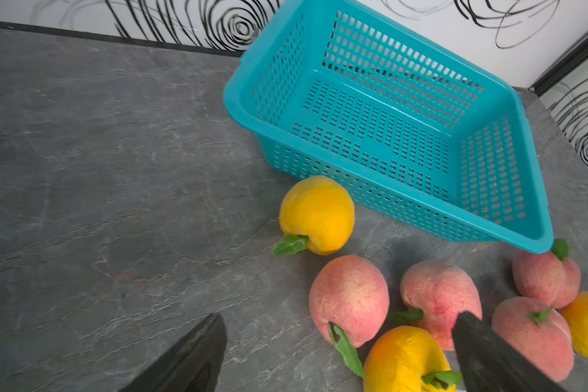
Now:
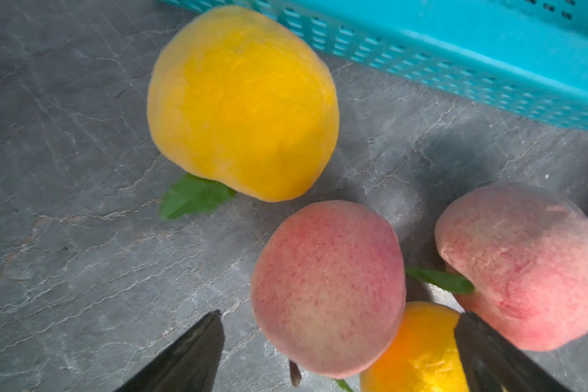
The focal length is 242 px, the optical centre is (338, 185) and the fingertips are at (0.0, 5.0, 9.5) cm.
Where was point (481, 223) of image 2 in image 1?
[419, 270]
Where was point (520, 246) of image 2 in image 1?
[436, 276]
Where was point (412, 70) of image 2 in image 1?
[382, 206]
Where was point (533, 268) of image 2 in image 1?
[442, 283]
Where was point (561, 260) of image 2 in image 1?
[452, 280]
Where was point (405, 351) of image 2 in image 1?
[391, 337]
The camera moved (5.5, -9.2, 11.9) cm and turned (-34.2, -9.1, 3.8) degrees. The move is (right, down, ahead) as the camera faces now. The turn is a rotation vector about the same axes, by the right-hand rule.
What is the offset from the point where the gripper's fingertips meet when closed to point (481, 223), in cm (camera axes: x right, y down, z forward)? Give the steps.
Same point in image 1: (419, 270)
Lens distortion: small, but non-square pixels can throw off triangulation
Depth by eye ≈ 11.9 cm
Right of the camera ≈ 7.1 cm
Down from the camera ≈ 1.7 cm
Offset = (right, down, depth) − fingertips = (7.1, 1.7, 11.9) − (0.0, 5.0, 9.5) = (7.1, -3.3, 2.4) cm
Between the fingers? no
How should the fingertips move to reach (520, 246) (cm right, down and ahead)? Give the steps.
Same point in image 1: (436, 276)
Lens distortion: small
Corrected for the turn = (436, 276) rotated by (34.2, 9.1, -3.8) degrees = (482, 119)
Shift in y = 119 − 246 = -127 px
Pixels from centre = 119 − 185 = -66 px
Depth = (focal length × move down − pixels from centre × move ahead) ÷ shift = (242 × (-9.2) − (-66) × 11.9) ÷ (-127) = (-2226.4 − (-785.4)) ÷ (-127) = -1441 ÷ (-127) = 11.3 cm
Right of the camera = (x − centre x) × depth ÷ focal length = (520 − 338) × 11.3 ÷ 242 = 8.5 cm
Down from the camera = (y − centre y) × depth ÷ focal length = (246 − 185) × 11.3 ÷ 242 = 2.8 cm
Offset = (right, down, depth) − fingertips = (8.5, 2.8, 11.3) − (0.0, 5.0, 9.5) = (8.5, -2.2, 1.8) cm
Between the fingers? no
